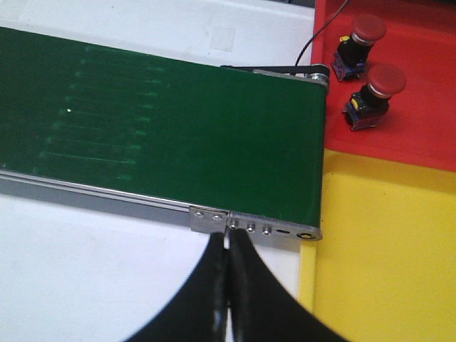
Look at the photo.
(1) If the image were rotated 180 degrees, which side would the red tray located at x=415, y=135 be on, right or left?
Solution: left
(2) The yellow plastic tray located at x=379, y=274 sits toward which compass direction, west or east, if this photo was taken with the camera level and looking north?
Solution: east
